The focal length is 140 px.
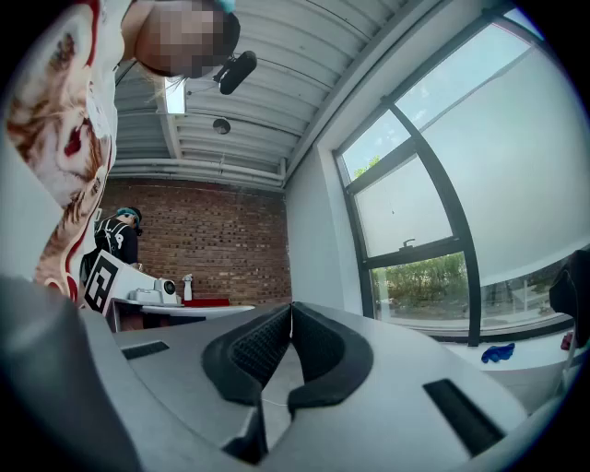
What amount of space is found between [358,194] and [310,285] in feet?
3.99

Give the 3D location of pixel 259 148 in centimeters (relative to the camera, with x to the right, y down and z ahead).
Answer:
(-54.8, -134.7, 201.9)

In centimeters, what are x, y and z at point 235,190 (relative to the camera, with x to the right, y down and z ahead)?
(-99.2, -72.1, 223.3)

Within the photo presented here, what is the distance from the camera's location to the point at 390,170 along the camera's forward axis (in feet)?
3.53

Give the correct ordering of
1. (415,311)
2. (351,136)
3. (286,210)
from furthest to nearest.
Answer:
1. (286,210)
2. (351,136)
3. (415,311)

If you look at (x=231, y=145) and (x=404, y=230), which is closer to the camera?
(x=404, y=230)

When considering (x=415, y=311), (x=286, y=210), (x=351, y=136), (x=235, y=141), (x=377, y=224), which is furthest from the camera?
(x=286, y=210)

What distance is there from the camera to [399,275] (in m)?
1.02

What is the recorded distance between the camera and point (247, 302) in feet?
5.84

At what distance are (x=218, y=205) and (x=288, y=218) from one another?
46.28 inches

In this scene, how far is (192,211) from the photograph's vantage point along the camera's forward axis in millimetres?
1819

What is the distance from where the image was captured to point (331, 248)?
4.437 ft

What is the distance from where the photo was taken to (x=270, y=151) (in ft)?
6.88

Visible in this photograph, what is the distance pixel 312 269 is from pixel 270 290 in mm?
802

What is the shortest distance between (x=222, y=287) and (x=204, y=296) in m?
0.28

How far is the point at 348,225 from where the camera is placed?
143.7 centimetres

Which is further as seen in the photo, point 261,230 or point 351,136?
point 261,230

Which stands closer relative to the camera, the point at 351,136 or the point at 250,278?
the point at 351,136

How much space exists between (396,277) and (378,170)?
1.03 metres

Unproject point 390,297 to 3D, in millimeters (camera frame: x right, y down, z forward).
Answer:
(890, 597, 1067)

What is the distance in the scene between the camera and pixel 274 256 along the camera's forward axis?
7.125 ft

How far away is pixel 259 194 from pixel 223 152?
0.93 meters

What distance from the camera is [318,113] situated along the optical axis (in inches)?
56.98
